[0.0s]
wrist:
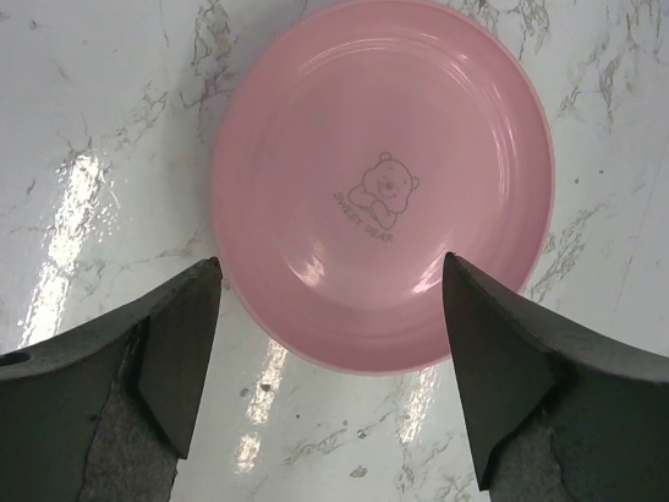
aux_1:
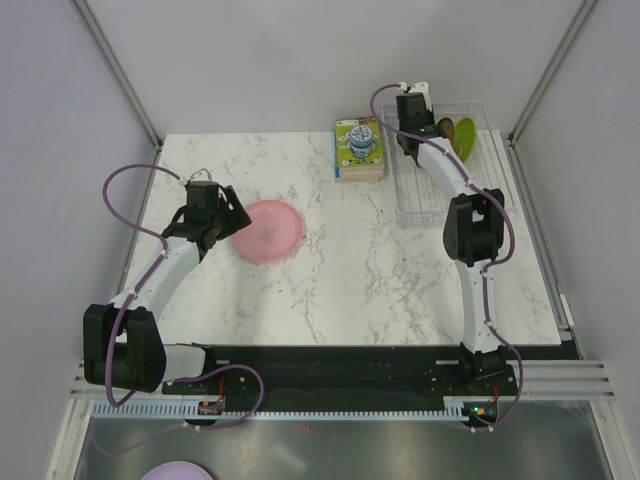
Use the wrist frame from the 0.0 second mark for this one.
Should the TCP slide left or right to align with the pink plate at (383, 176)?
Right.
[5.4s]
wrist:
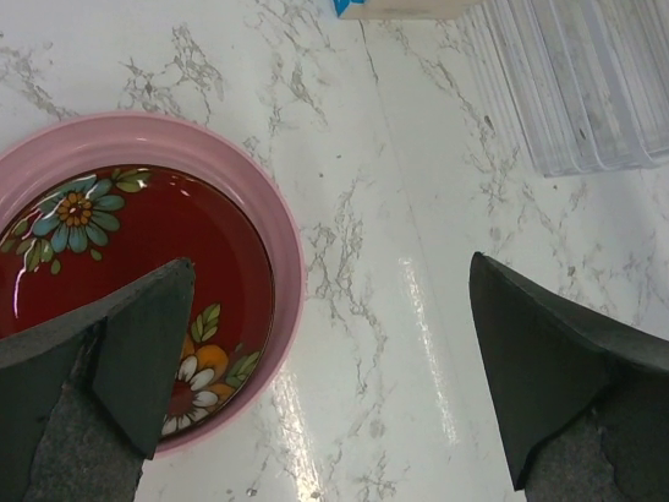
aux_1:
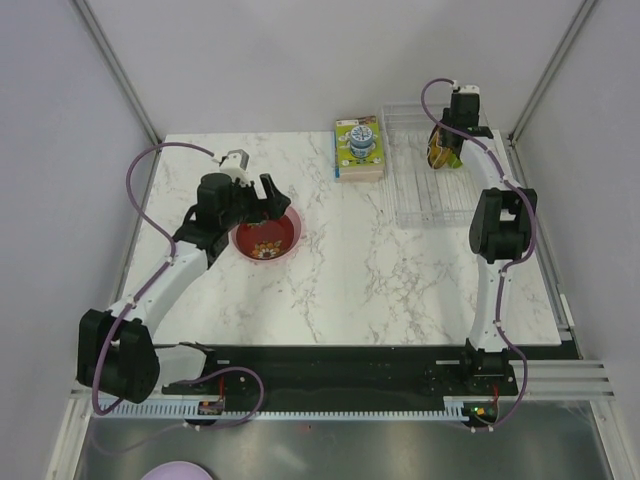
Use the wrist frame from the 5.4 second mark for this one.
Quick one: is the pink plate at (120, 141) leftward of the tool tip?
Yes.
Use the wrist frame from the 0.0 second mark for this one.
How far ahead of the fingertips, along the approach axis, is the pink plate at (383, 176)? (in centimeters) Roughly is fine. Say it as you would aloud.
Eleven centimetres.
